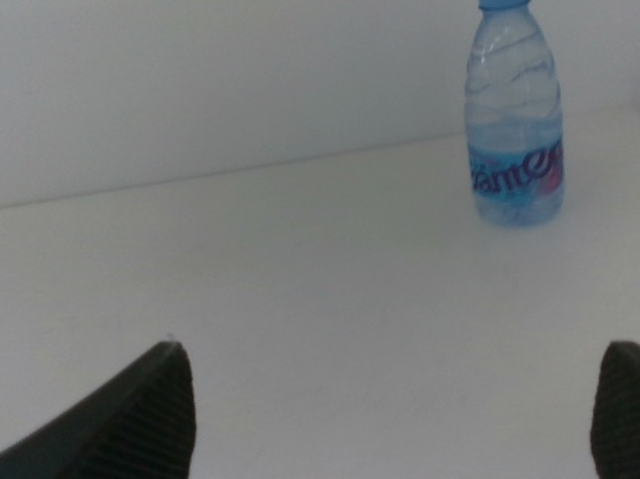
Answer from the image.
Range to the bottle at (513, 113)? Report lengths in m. 0.43 meters
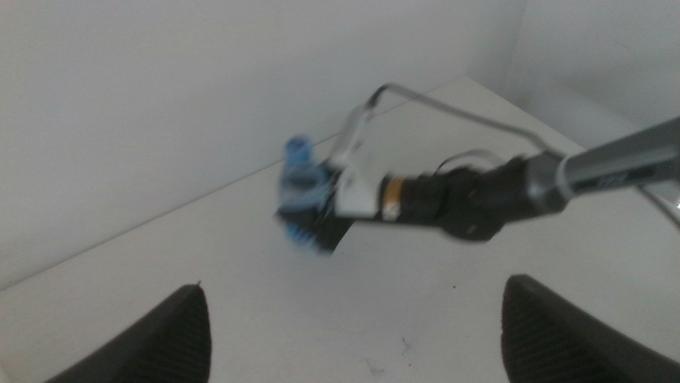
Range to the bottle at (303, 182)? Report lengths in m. 0.54 meters
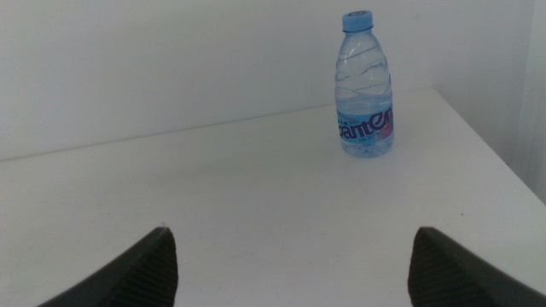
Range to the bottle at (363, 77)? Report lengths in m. 0.43 meters
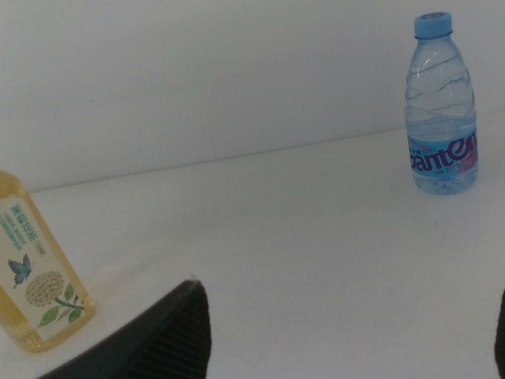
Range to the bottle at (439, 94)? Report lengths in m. 0.42 meters
